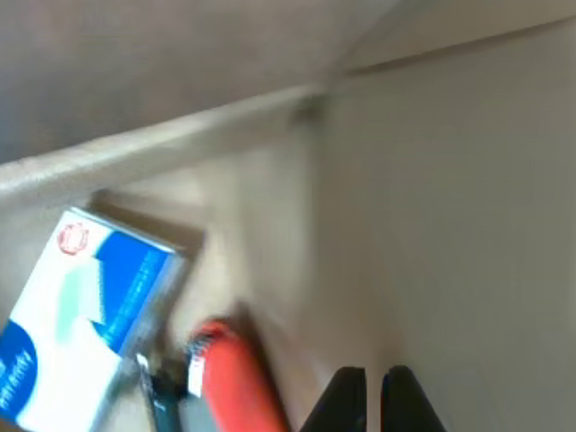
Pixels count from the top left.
Input: For my lab report, what is the width of the box? Measure in cm.
Output: around 3.4 cm
Input: Determine the length of the box. Measure in cm.
Output: around 6.1 cm
